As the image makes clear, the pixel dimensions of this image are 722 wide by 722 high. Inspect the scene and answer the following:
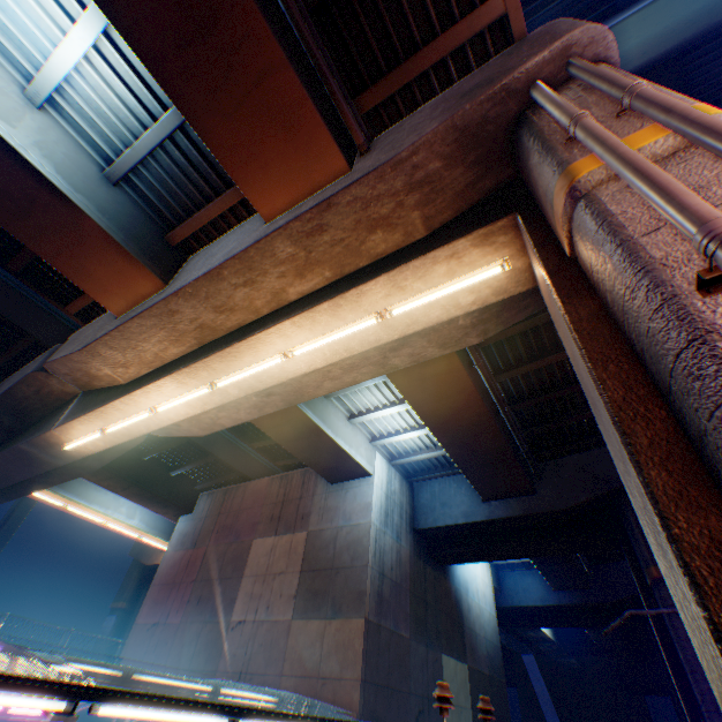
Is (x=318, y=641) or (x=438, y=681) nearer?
(x=438, y=681)

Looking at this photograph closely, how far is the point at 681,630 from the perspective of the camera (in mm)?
10880

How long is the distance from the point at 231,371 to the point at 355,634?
9.10 m

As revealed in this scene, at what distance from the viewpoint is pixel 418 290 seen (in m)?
6.86

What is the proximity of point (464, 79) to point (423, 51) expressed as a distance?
87 cm

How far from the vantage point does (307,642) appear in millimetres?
12057

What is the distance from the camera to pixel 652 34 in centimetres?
1698

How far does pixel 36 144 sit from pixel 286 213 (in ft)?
17.3

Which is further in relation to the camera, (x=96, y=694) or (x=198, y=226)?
(x=198, y=226)

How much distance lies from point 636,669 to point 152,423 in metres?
58.8

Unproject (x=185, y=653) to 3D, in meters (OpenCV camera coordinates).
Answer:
(-6.82, 11.35, 14.28)

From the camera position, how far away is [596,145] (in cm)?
362

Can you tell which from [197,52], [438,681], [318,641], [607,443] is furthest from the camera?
[318,641]

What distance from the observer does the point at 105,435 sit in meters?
11.7

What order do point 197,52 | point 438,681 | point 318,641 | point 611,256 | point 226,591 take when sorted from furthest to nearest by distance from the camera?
point 226,591, point 318,641, point 197,52, point 611,256, point 438,681

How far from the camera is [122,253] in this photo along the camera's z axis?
8.58 metres

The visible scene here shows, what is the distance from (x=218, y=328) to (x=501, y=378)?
886 centimetres

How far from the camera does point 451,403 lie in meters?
11.4

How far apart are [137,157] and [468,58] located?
7.19m

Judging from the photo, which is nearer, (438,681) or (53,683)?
(438,681)

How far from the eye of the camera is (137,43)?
19.1 ft

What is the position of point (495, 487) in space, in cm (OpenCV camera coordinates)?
(542, 509, 1486)

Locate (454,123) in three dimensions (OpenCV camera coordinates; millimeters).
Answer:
(1463, -3687, 5754)
